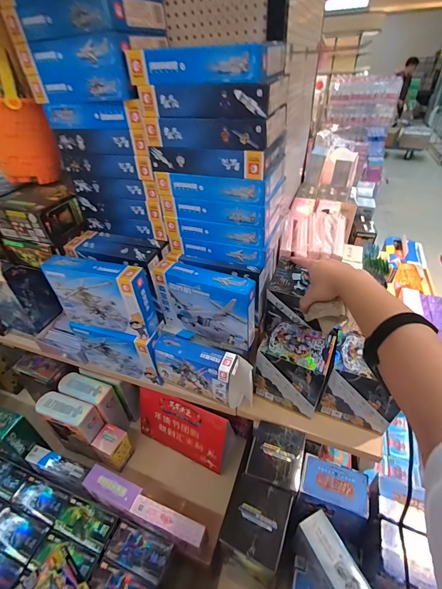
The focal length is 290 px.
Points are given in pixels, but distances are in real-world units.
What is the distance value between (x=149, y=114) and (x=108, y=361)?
53.0 centimetres

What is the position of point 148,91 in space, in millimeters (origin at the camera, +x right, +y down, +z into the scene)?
(-113, -317, 449)

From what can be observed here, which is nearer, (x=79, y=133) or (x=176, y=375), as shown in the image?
(x=79, y=133)

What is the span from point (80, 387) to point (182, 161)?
2.255 feet

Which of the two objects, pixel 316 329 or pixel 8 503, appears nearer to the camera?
pixel 316 329

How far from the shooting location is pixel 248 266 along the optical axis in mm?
573

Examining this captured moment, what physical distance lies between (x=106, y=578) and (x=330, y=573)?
48.7 centimetres

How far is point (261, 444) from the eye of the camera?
1.960ft

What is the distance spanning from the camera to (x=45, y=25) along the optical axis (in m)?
0.440

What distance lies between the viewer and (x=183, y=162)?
497 mm

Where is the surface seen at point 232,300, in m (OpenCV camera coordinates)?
(0.020, 0.009, 0.538)

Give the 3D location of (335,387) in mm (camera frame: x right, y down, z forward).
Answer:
(219, 177, 568)

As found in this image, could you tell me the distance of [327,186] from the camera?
1.041 m

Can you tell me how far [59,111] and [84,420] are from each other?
0.719 metres

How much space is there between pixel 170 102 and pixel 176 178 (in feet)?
0.379

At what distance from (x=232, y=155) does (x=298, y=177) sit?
721mm

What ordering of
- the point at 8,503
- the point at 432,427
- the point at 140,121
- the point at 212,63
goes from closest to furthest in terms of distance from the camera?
the point at 432,427 → the point at 212,63 → the point at 140,121 → the point at 8,503

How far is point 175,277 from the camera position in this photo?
1.920 feet

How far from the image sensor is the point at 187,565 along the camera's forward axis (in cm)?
85.7

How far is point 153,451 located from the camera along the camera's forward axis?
92.1 cm

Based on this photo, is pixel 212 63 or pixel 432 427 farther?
pixel 212 63

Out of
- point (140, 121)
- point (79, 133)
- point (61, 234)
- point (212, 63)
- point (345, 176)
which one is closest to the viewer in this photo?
point (212, 63)

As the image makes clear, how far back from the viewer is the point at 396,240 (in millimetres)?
1833
